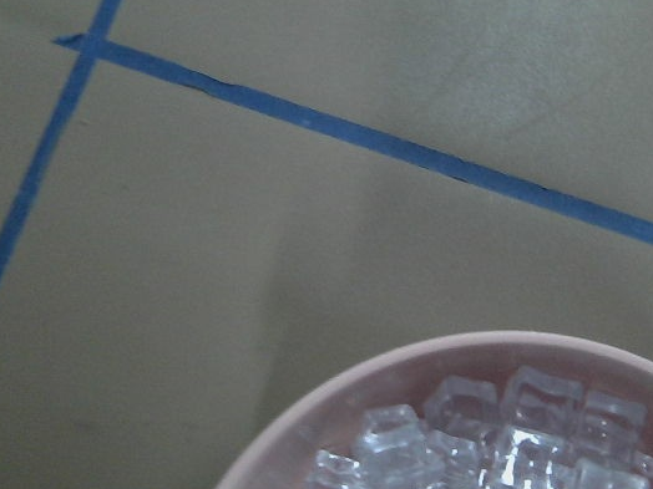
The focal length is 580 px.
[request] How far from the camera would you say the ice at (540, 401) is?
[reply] 21.2 cm
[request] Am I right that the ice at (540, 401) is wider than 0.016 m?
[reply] Yes
